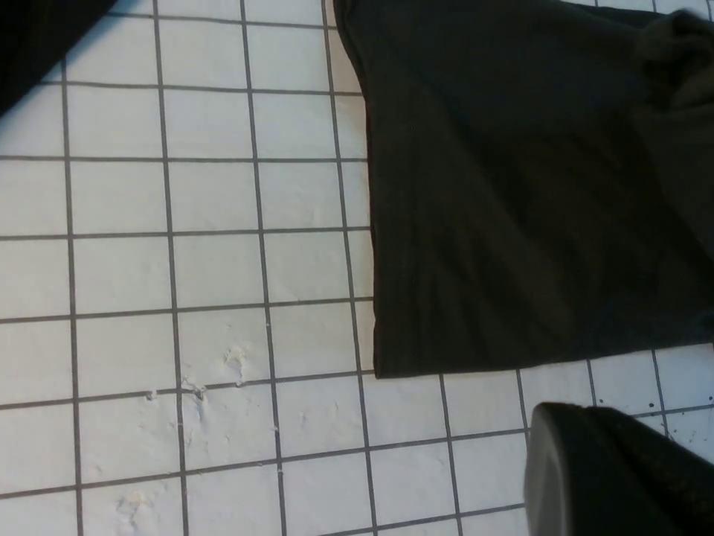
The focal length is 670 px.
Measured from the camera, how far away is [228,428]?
33.3cm

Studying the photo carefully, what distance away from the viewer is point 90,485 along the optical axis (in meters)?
0.309

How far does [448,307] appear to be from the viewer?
374 millimetres

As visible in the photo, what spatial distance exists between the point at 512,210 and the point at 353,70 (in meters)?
0.123

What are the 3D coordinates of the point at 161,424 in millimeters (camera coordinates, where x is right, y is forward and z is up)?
(-95, 323, -76)

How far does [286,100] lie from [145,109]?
77 millimetres

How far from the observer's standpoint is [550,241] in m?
0.401

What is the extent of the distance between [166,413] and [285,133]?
0.162m

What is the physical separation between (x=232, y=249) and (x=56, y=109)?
0.112m

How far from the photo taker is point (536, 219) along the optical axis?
0.402 m

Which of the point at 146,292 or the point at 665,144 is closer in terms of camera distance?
the point at 146,292

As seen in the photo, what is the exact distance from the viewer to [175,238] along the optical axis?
1.122ft

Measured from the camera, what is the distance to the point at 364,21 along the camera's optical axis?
0.384 metres

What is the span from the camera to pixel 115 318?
326 mm

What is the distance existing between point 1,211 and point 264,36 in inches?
6.60

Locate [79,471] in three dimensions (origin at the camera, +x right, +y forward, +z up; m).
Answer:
(-0.129, 0.308, -0.095)

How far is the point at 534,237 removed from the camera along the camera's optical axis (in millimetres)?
398

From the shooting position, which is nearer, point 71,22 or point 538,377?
point 71,22

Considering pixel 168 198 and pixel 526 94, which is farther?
pixel 526 94

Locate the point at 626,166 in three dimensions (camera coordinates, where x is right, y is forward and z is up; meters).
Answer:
(0.168, 0.430, 0.063)

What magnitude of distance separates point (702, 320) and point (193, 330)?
30.3 centimetres
